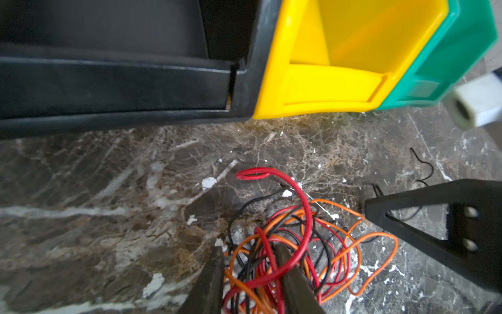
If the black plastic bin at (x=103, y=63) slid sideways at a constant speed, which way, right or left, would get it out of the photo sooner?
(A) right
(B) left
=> (B)
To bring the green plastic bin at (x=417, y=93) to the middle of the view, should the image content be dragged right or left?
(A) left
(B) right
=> (A)
